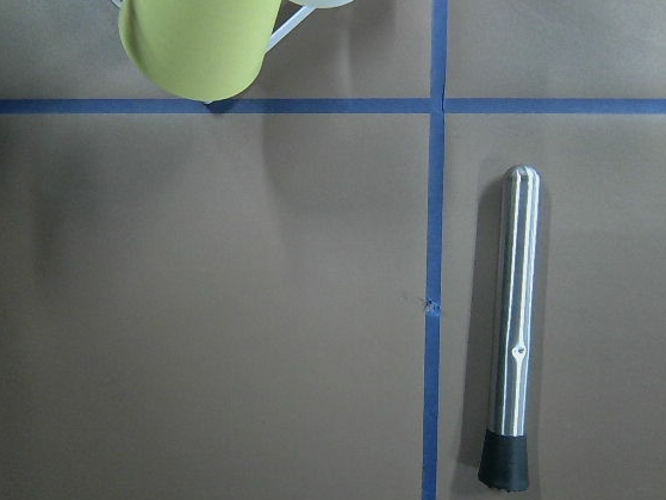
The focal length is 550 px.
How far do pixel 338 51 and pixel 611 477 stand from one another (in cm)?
34.1

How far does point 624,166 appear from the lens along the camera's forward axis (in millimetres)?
370

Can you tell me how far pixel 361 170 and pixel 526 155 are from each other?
109 mm

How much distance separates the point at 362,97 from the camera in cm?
37.1

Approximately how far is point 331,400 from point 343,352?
34 millimetres

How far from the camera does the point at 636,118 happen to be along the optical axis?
0.369 m

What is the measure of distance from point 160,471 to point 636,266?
35.4 cm

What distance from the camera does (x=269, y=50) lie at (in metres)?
0.371

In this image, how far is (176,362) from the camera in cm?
38.0

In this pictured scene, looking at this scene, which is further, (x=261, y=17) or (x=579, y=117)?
(x=579, y=117)

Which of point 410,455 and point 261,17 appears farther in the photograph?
point 410,455

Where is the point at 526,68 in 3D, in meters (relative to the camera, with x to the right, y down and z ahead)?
(0.126, -0.119, 0.369)

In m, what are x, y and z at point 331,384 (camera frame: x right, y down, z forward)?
(-0.001, 0.092, 0.378)

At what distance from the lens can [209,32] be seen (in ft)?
0.804

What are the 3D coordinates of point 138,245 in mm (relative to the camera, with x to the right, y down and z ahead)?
(-133, -3, 377)

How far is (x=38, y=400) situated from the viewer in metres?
0.382

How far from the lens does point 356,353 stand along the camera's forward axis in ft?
1.238

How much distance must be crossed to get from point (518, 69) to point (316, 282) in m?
0.193

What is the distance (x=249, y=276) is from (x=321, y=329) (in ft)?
0.200

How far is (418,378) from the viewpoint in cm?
37.7
